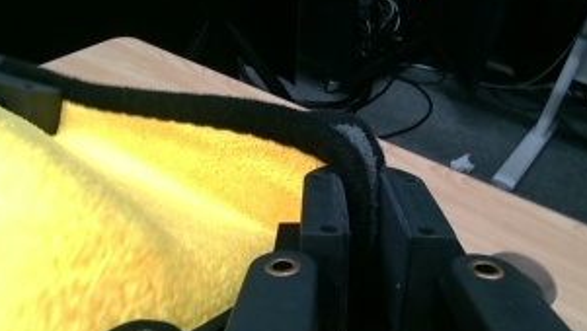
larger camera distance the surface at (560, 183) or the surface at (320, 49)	The surface at (320, 49)
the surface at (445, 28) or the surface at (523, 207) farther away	The surface at (445, 28)
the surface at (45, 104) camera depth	18.4 cm
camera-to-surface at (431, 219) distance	7.9 cm
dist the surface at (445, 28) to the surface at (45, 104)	171.1 cm
